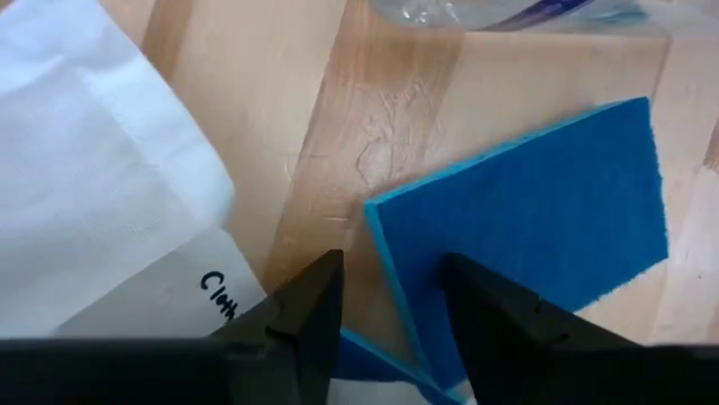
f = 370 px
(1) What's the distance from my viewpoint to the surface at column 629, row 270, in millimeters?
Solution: ~129 millimeters
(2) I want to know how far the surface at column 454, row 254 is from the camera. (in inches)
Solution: ~4.0 inches
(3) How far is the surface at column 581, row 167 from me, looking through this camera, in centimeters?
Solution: ~11.6 centimeters
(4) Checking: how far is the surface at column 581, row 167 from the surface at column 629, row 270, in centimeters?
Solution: ~4.6 centimeters
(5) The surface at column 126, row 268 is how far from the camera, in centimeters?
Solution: ~8.3 centimeters
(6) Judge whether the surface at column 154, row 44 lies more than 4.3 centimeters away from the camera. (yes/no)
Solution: yes
